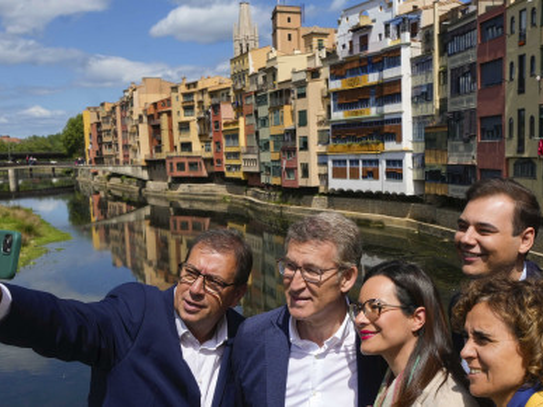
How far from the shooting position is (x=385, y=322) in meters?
2.93

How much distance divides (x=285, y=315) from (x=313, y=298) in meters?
0.34

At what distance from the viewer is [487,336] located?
2533mm

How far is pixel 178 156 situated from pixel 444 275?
43.1m

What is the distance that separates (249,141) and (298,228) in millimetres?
46495

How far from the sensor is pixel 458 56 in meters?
28.1

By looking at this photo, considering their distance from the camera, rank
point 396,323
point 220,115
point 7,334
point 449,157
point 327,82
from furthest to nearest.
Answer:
point 220,115 → point 327,82 → point 449,157 → point 396,323 → point 7,334

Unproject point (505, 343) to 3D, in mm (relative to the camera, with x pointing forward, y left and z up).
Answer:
(2505, -1048, -626)

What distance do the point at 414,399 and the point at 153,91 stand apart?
80.3 meters

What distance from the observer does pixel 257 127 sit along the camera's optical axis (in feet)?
157

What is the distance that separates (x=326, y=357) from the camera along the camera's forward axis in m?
3.37

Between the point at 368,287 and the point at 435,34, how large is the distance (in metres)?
29.5

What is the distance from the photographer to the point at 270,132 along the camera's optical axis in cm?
4529

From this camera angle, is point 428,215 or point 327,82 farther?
point 327,82

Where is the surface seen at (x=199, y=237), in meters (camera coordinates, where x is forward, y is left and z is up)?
(3.38, 0.45, -0.21)

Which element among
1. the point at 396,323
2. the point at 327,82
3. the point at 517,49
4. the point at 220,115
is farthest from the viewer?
the point at 220,115

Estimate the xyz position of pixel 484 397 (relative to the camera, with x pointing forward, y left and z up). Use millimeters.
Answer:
(2807, -1071, -979)

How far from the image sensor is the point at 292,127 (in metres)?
42.1

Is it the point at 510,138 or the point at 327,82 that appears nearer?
the point at 510,138

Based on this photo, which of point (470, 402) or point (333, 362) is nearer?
point (470, 402)

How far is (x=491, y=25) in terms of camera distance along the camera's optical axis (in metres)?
25.1

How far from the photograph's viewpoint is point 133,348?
2992mm

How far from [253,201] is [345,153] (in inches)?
486
